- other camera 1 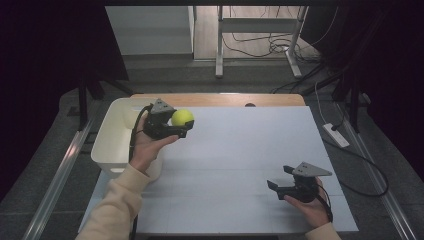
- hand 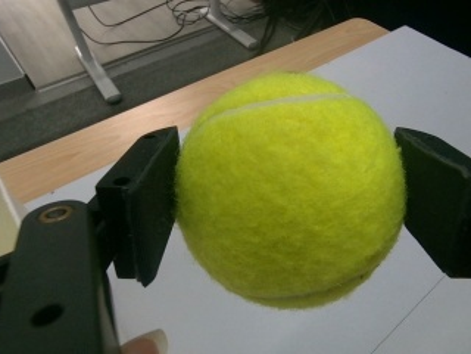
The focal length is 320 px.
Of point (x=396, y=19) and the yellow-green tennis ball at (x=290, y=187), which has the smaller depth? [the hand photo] The yellow-green tennis ball at (x=290, y=187)
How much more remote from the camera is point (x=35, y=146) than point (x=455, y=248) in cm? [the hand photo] 127.3 cm
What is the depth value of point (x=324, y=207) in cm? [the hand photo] 5.9 cm
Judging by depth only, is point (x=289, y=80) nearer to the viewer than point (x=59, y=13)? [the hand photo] Yes
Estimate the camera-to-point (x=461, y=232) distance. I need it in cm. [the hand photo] 7.2 cm
